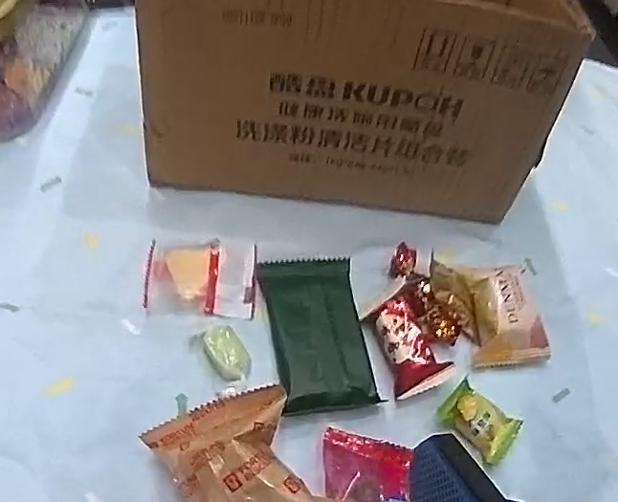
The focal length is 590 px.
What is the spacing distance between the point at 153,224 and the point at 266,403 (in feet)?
0.468

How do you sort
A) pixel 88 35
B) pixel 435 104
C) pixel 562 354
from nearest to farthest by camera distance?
pixel 435 104, pixel 562 354, pixel 88 35

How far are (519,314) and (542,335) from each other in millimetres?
21

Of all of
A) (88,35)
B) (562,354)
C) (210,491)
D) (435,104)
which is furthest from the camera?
(88,35)

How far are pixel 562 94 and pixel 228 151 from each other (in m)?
0.191

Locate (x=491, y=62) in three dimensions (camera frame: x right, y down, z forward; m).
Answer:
(0.095, -0.093, 0.277)

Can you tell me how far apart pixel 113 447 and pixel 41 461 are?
3.5cm

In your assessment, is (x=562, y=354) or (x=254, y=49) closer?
(x=254, y=49)

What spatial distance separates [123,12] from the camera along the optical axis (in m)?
0.477

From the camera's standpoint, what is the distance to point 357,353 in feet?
0.969

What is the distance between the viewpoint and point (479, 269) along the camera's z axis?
32.3 cm

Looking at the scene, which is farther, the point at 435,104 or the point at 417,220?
the point at 417,220

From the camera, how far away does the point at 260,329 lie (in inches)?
12.00

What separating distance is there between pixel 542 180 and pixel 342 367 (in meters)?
0.232

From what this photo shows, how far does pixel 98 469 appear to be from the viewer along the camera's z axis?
24.4 cm

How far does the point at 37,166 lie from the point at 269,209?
154mm

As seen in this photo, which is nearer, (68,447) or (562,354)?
(68,447)

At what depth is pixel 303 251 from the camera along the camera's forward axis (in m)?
0.340

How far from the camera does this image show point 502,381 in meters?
0.308

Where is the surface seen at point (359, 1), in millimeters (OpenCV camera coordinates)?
(27, -113, 252)

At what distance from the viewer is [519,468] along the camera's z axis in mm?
278

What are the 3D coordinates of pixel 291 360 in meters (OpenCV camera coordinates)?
(-0.008, 0.054, 0.286)

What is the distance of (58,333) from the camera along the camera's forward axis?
0.926 ft
